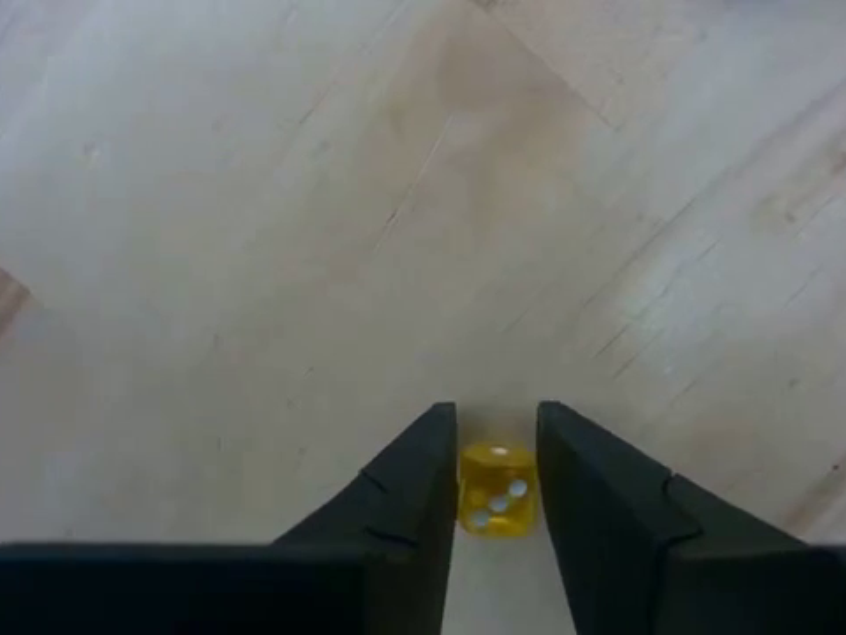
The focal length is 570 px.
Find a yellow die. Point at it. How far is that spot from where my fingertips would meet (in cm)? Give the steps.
Where the fingertips would meet: at (500, 422), depth ~ 11.0 cm
Yellow die: at (496, 466), depth ~ 10.0 cm
Ahead = object depth - fingertip depth = 10.0 - 11.0 = -1.0 cm
Right of the fingertips ~ -0.2 cm
Down from the fingertips ~ 0.6 cm
Straight-line distance = sqrt(ahead**2 + right**2 + down**2) = sqrt((-1.0)**2 + (-0.2)**2 + 0.6**2) = 1.2 cm
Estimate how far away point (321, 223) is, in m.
0.104
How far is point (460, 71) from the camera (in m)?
0.100
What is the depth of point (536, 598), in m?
0.112
